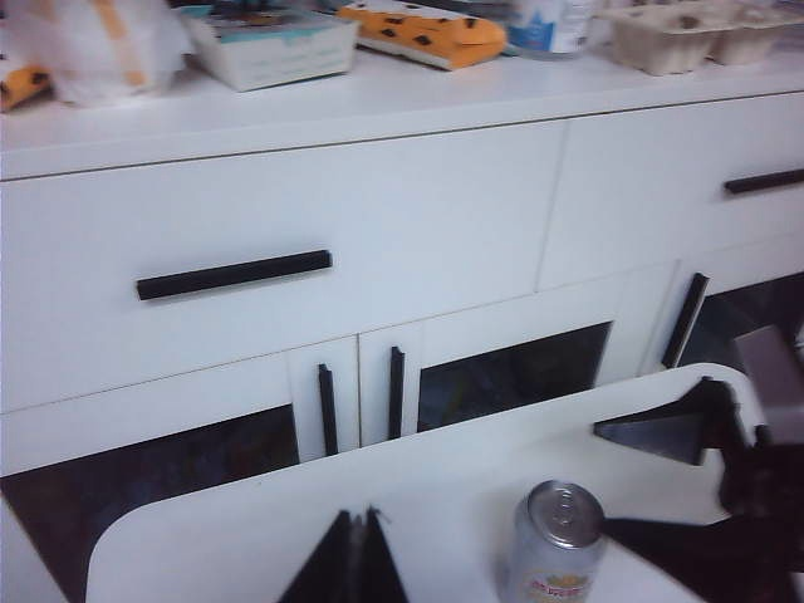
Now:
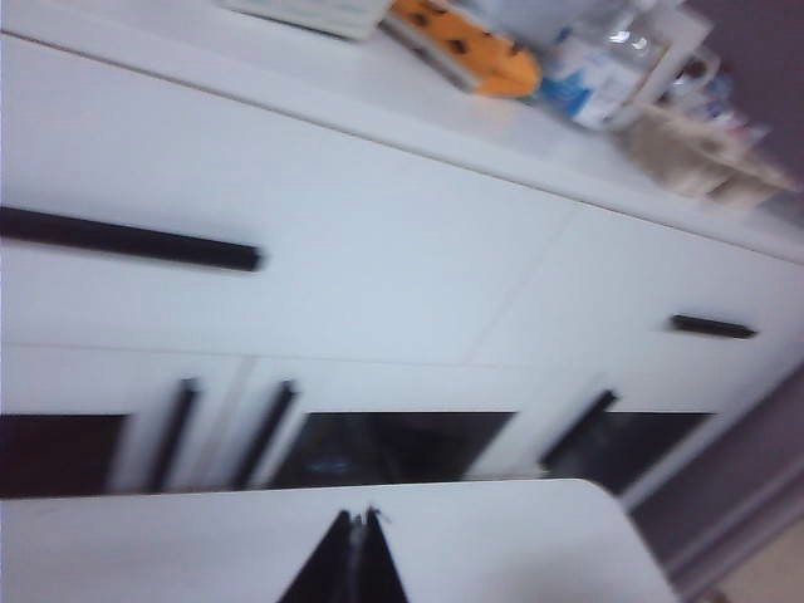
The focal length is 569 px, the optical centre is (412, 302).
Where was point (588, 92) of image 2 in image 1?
[553, 23]
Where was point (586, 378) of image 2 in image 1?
[664, 270]
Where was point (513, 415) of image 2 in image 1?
[610, 324]
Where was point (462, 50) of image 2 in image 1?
[428, 41]
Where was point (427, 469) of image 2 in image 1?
[549, 395]
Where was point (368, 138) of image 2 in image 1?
[369, 140]
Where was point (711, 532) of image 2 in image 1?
out of view
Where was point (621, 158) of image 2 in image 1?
[608, 66]
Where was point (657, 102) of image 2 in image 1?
[633, 3]
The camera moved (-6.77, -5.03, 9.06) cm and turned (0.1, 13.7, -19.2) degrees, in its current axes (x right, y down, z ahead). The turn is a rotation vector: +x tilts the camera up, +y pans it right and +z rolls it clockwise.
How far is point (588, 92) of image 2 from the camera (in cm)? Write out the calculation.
Match in image 1: (553, 23)
Lens distortion: small
Without the rotation = (553, 23) rotated by (-0.1, -13.7, 19.2) degrees = (495, 74)
Disparity in x = 495 - 588 = -93 px
Pixels from centre = 495 - 412 = 83 px
Depth = (focal length × move right - pixels from centre × move ahead) / disparity = (569 × (-6.77) - 83 × 9.06) / (-93) = (-3852.13 - 751.98) / (-93) = -4604.11 / (-93) = 49.5 cm
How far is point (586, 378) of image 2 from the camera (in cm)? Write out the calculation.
Match in image 1: (664, 270)
Lens distortion: small
Without the rotation = (664, 270) rotated by (-0.1, -13.7, 19.2) degrees = (513, 330)
Disparity in x = 513 - 586 = -73 px
Pixels from centre = 513 - 412 = 101 px
Depth = (focal length × move right - pixels from centre × move ahead) / disparity = (569 × (-6.77) - 101 × 9.06) / (-73) = (-3852.13 - 915.06) / (-73) = -4767.19 / (-73) = 65.3 cm
